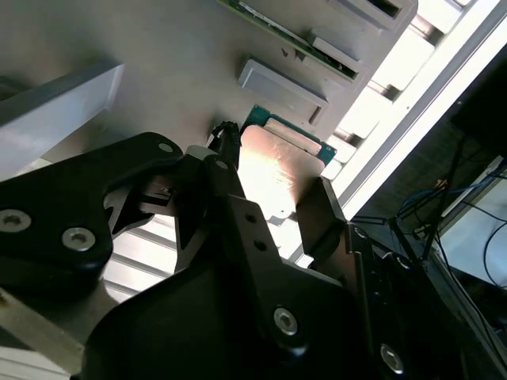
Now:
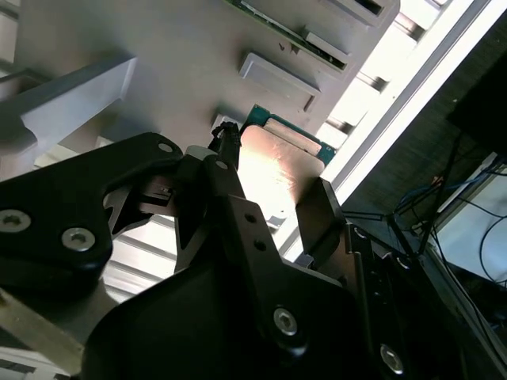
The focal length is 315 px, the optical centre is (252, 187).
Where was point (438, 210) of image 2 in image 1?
[442, 215]
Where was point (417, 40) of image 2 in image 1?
[435, 45]
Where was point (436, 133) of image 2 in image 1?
[440, 135]
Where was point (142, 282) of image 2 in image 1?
hidden
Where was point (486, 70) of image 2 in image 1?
[491, 72]
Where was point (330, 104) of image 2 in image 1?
[338, 116]
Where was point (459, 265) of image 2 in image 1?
[462, 269]
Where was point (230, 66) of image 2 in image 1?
[228, 74]
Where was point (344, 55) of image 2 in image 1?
[354, 62]
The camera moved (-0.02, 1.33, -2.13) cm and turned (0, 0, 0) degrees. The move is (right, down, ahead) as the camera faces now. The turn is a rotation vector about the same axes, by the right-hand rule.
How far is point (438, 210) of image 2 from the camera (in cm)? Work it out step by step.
Same point in image 1: (442, 215)
Lens distortion: small
Corrected for the turn = (442, 215) rotated by (0, 0, 0) degrees = (442, 215)
Parallax in y = 215 - 210 = 5 px, too small to triangulate
Estimated depth ≈ 104.8 cm
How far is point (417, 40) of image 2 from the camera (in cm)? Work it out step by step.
Same point in image 1: (435, 45)
Lens distortion: small
Corrected for the turn = (435, 45) rotated by (0, 0, 0) degrees = (435, 45)
Parallax in x = 435 - 417 = 18 px
Pixels from centre = 435 - 252 = 183 px
Depth = (focal length * move right - pixels from centre * move ahead) / parallax = (315 * (-0.02) - 183 * (-2.13)) / 18 = (-6.3 - (-389.79)) / 18 = 383.49 / 18 = 21.3 cm
